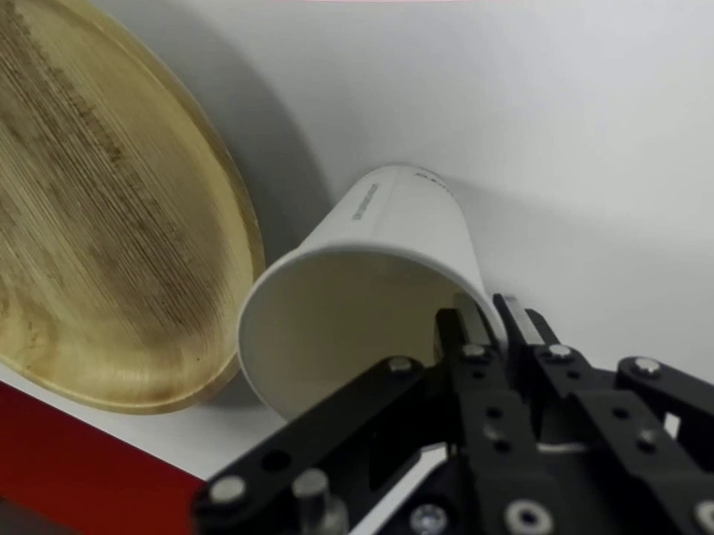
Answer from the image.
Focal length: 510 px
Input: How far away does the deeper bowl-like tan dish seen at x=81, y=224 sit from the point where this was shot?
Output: 282 millimetres
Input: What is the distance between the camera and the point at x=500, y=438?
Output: 85 millimetres
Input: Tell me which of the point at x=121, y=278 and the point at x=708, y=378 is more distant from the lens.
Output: The point at x=121, y=278
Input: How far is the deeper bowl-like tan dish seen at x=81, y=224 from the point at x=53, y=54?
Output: 90 millimetres
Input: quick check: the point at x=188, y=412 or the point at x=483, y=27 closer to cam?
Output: The point at x=483, y=27
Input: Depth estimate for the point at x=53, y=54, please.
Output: 226 millimetres
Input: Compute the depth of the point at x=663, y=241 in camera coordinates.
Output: 197 millimetres
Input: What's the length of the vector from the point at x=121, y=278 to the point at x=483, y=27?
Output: 232 millimetres
